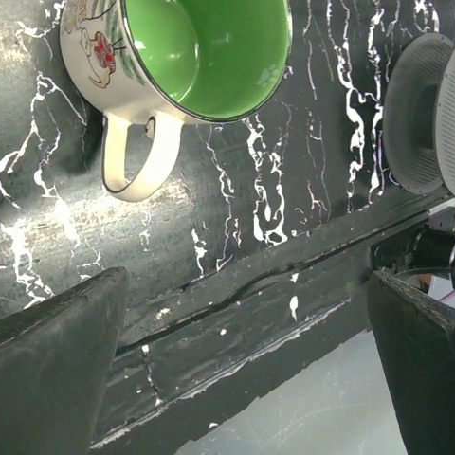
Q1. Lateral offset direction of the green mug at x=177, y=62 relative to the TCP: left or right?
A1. left

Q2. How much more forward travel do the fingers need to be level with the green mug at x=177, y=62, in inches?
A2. 8.0

